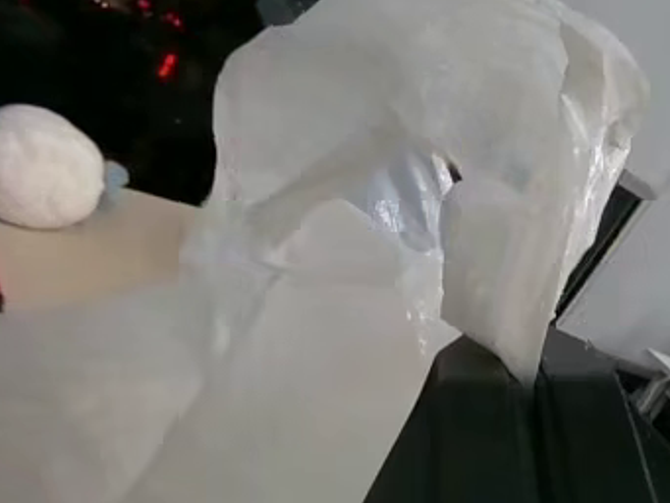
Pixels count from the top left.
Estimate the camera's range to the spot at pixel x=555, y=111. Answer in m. Along the camera's viewing axis, the spot at pixel x=555, y=111 is 0.084 m out.
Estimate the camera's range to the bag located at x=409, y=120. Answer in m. Along the camera's viewing axis, the bag located at x=409, y=120 is 0.106 m out.
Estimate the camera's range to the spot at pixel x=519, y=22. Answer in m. Along the camera's viewing axis, the spot at pixel x=519, y=22 is 0.097 m out.
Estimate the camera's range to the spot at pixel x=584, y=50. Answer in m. Along the camera's viewing axis, the spot at pixel x=584, y=50 is 0.090 m out.
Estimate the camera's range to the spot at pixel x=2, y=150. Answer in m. Along the camera's viewing axis, the spot at pixel x=2, y=150 is 0.553 m out.
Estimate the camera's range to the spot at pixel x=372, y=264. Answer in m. Along the camera's viewing axis, the spot at pixel x=372, y=264 is 0.139 m out.
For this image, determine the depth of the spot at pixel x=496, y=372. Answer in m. The scene depth at the spot at pixel x=496, y=372 is 0.078 m.
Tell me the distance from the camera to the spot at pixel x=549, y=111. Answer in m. The distance from the camera to the spot at pixel x=549, y=111 is 0.085 m.
